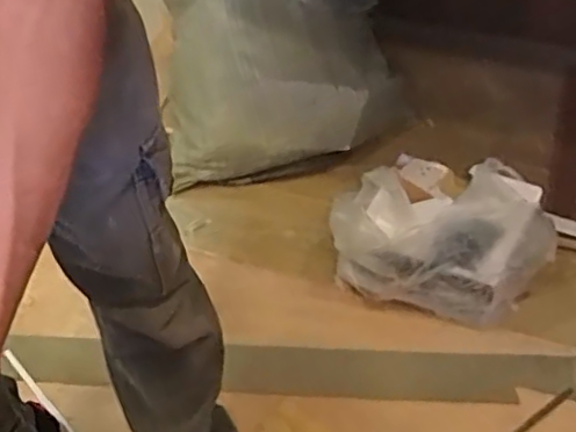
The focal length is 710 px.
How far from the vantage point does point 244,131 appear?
1.350 metres

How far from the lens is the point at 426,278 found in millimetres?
1157

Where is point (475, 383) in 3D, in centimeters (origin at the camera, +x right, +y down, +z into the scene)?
(29.4, 27.1, 117.1)

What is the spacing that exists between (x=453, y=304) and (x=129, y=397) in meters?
0.604

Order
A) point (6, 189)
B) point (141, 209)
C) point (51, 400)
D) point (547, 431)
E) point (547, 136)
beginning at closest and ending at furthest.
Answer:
point (6, 189), point (141, 209), point (51, 400), point (547, 431), point (547, 136)

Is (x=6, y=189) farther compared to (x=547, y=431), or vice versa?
(x=547, y=431)

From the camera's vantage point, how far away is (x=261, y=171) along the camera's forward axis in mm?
1402

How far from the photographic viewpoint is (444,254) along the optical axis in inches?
46.15

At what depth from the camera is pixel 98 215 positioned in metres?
0.595

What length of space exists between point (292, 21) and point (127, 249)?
886 millimetres

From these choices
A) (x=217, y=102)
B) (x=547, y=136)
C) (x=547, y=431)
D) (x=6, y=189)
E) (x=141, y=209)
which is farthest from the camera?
(x=547, y=136)

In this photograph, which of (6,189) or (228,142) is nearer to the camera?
(6,189)

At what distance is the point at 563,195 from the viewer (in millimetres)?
1629

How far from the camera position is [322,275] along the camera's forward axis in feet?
4.131

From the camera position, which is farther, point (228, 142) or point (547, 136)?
point (547, 136)

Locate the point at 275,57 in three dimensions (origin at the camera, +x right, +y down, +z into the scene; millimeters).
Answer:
(-29, -292, 1354)

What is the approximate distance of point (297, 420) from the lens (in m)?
1.054

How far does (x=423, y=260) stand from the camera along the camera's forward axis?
1.155 m

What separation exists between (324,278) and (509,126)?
796mm

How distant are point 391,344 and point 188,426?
49.6 cm

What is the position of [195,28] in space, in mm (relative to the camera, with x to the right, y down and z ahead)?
(-187, -364, 1411)

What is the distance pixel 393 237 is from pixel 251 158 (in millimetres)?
348

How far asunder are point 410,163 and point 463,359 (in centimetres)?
35.2
